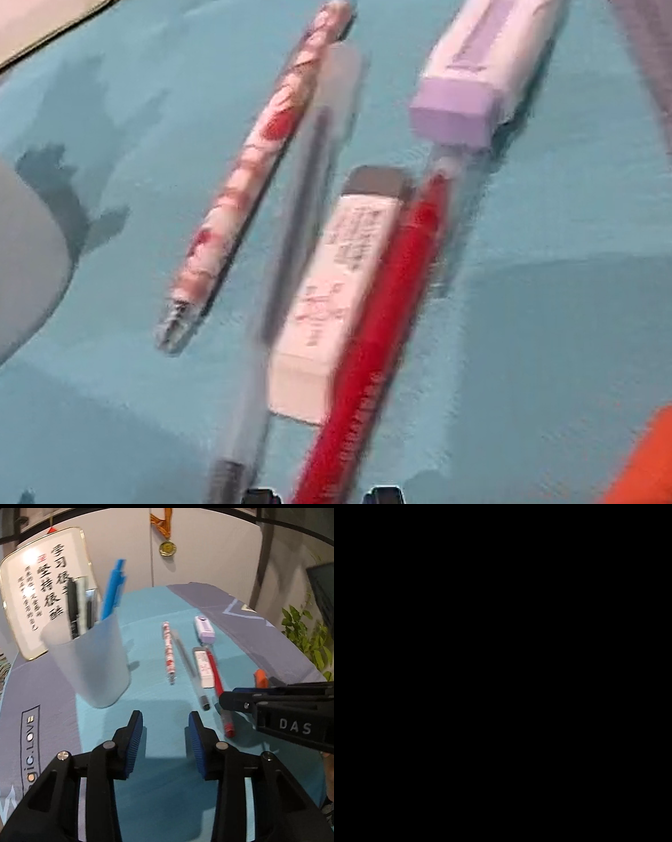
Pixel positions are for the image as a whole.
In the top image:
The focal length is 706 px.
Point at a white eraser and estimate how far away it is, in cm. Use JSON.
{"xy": [338, 290], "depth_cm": 15.6}
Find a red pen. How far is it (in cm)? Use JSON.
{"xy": [373, 336], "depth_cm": 15.1}
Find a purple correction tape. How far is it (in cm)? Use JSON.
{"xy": [487, 56], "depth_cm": 16.5}
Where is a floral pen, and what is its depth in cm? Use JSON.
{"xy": [258, 165], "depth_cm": 19.1}
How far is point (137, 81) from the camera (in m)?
0.25
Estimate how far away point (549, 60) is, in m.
0.18
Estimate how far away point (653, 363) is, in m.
0.13
